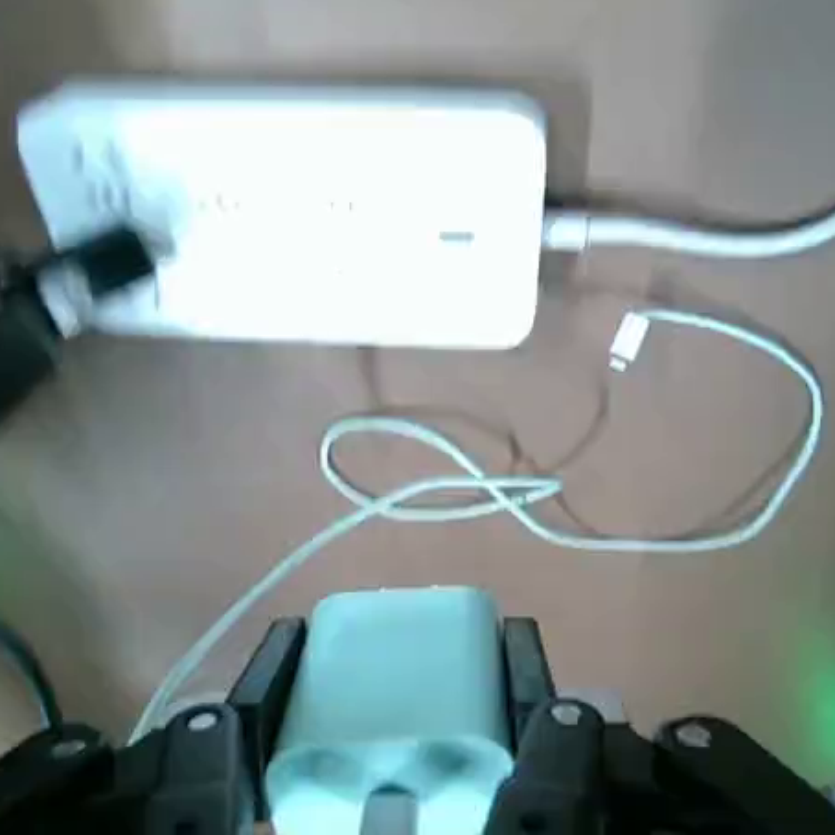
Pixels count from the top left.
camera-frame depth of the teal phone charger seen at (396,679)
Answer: 12.6 cm
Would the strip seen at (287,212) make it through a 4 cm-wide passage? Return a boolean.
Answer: false
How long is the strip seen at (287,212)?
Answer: 18.3 cm
